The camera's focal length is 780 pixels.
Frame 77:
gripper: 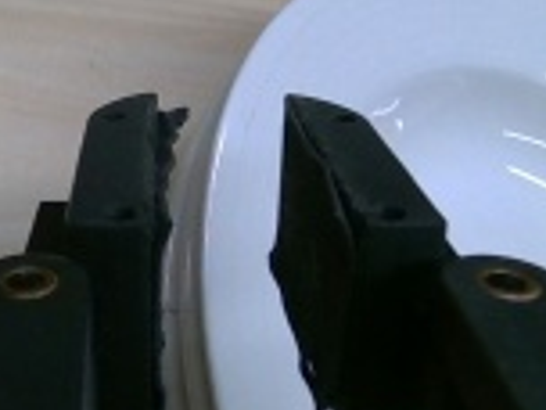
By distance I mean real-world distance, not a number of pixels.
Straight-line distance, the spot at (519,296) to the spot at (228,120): 9 cm.
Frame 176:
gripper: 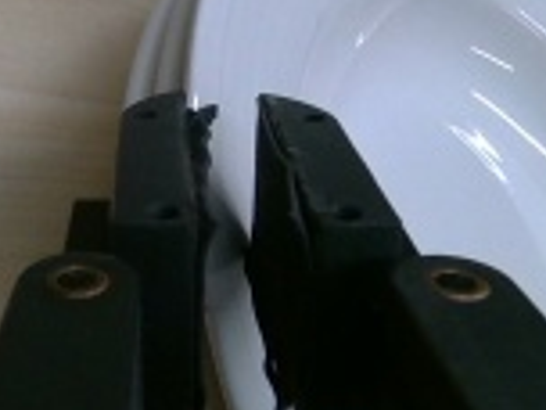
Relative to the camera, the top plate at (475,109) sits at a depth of 23 cm.
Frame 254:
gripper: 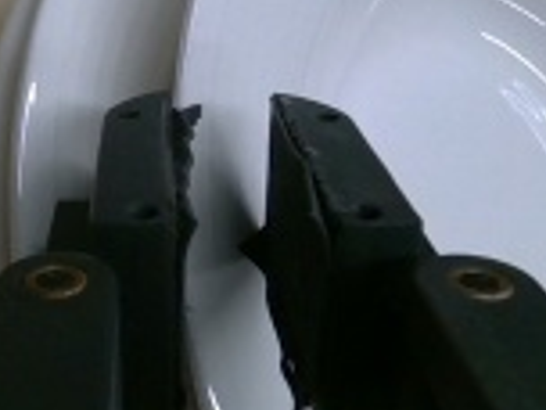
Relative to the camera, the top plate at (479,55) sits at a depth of 21 cm.
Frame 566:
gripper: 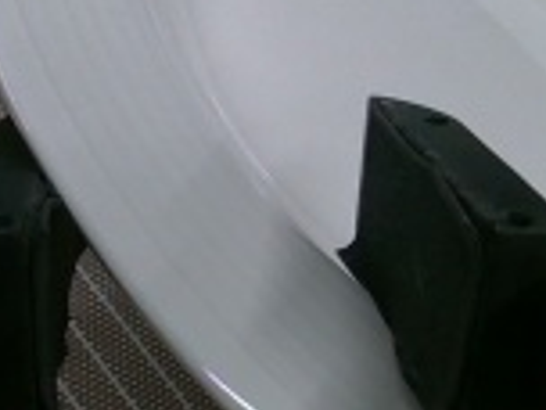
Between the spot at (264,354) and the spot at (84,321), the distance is 14 cm.
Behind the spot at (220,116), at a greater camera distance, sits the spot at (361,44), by 7 cm.
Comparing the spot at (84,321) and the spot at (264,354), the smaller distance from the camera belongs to the spot at (264,354).
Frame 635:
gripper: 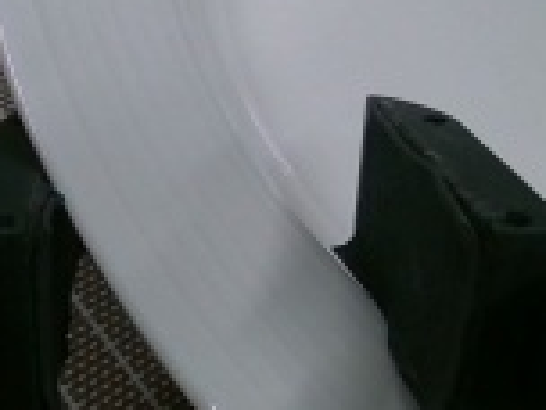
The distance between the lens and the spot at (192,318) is 8 cm.
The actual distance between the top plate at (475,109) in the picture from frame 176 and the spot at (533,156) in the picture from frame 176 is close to 2 cm.
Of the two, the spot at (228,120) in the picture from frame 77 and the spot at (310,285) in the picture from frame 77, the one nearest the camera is the spot at (310,285) in the picture from frame 77.
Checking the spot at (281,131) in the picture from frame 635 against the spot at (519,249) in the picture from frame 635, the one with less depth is the spot at (519,249) in the picture from frame 635.
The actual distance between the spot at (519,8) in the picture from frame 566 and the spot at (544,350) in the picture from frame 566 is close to 14 cm.
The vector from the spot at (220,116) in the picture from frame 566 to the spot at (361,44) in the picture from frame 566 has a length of 8 cm.
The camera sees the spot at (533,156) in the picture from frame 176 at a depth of 24 cm.
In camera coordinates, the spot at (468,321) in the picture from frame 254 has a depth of 7 cm.
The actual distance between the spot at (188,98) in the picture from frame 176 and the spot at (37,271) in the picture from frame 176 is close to 5 cm.
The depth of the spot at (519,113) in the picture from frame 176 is 23 cm.
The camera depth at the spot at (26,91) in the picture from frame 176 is 16 cm.
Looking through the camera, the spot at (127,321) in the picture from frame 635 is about 15 cm away.
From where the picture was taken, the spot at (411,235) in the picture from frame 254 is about 8 cm away.
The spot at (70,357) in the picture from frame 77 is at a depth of 6 cm.
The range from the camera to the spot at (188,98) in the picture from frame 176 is 12 cm.
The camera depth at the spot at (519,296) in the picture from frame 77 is 7 cm.
